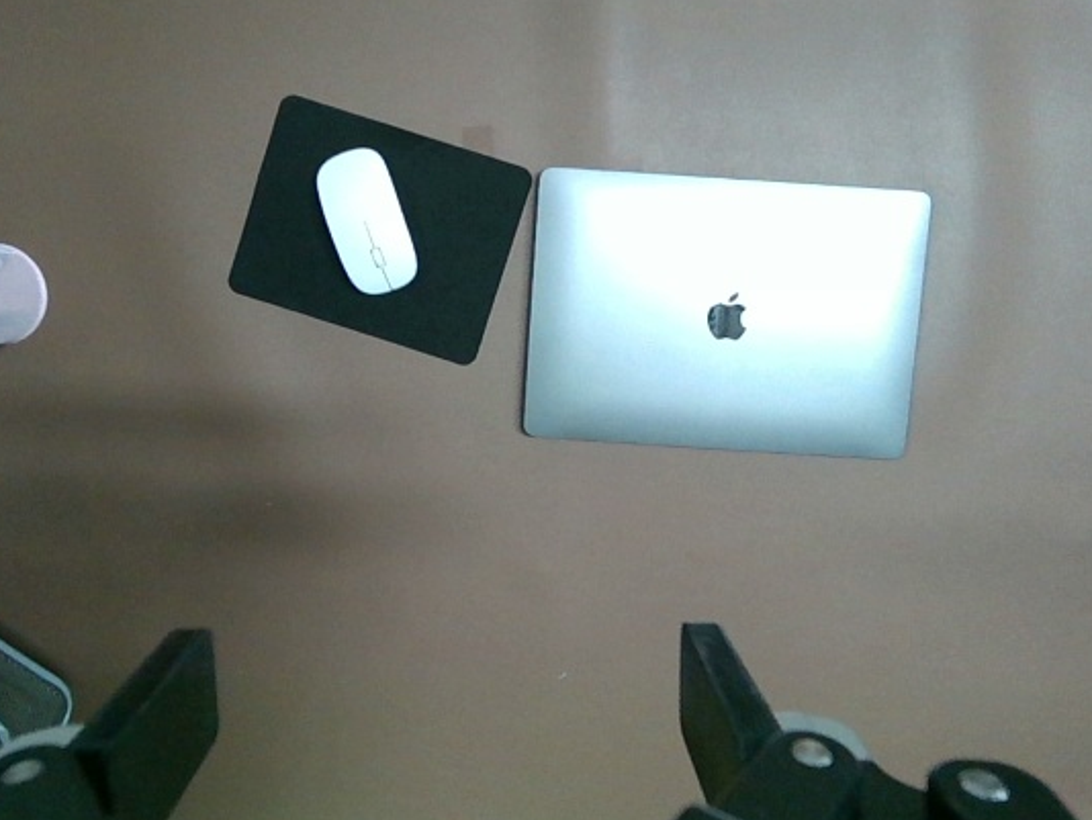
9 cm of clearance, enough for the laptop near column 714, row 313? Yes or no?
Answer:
No
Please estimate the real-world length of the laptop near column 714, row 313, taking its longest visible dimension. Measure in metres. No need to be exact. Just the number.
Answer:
0.30
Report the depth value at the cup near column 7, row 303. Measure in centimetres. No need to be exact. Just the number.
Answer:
60
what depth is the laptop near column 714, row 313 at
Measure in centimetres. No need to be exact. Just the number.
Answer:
62
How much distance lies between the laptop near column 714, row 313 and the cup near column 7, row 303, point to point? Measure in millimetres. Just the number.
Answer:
542
